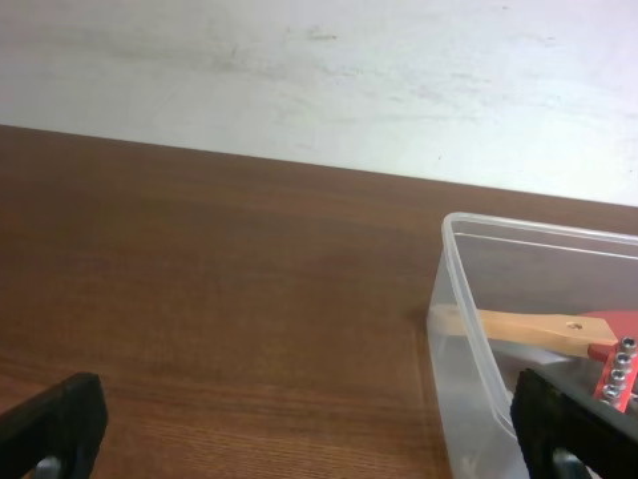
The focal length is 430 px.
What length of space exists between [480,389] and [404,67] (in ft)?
1.48

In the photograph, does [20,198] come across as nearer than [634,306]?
No

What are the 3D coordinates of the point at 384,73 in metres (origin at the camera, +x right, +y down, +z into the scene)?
(0.085, -0.215, 0.561)

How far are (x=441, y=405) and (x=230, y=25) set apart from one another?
497 mm

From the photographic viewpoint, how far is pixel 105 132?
626mm

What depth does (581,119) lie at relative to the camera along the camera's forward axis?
0.57m

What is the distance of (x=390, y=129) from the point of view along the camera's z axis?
598mm

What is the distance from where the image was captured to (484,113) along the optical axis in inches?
22.78

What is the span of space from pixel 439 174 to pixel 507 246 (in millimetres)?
316

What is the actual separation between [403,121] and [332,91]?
105mm

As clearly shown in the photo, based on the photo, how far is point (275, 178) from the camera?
0.57 metres

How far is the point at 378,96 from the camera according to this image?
57.6 centimetres

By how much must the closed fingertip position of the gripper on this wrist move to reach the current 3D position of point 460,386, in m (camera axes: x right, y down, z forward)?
(0.086, 0.053, 0.161)

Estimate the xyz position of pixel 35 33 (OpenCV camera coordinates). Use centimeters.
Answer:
(-37.9, -27.4, 56.5)

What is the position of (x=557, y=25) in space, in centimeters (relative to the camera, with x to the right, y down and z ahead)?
(28.7, -25.7, 51.9)

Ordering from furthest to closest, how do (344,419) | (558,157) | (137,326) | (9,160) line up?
(558,157) → (9,160) → (137,326) → (344,419)

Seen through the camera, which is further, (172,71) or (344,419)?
(172,71)

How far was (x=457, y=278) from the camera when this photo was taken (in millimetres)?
267

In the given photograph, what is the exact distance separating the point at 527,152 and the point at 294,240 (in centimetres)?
36.8

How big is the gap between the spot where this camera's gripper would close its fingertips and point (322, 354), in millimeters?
238

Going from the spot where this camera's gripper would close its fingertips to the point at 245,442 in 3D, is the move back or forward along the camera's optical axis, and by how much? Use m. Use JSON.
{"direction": "forward", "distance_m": 0.165}

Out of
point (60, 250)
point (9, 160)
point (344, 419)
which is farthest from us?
point (9, 160)

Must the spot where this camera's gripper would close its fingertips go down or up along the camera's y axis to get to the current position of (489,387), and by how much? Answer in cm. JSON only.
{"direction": "down", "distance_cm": 3.7}

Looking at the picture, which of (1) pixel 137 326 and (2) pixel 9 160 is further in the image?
(2) pixel 9 160

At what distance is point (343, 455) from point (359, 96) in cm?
45.4

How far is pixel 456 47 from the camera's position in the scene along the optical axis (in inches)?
21.19

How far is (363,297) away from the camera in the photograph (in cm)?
38.9
